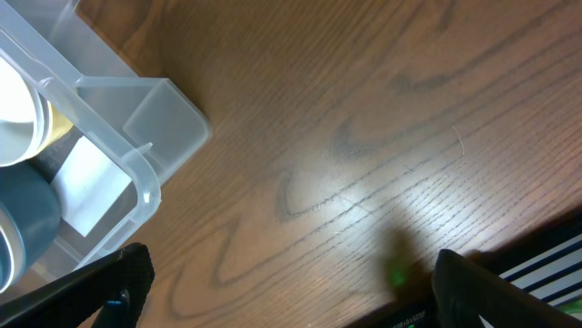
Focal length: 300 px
Query: Sorting detections by x descending, would the blue cup near <29, 200> come after or before an object sitting exactly at the image centre?
Result: after
Query: If we cropped this photo down to only its right half, would the part of the container near <130, 110> still be in it?
Result: no
Query: Which side edge, right or left, would the blue cup near <29, 200> leave the frame through if it took the shortest horizontal path out?
Result: left
